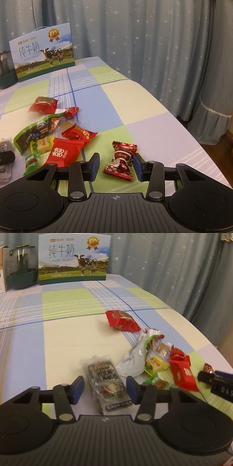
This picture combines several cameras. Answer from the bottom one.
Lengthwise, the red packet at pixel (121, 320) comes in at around 6.5 cm.
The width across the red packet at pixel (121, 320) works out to 3.7 cm.
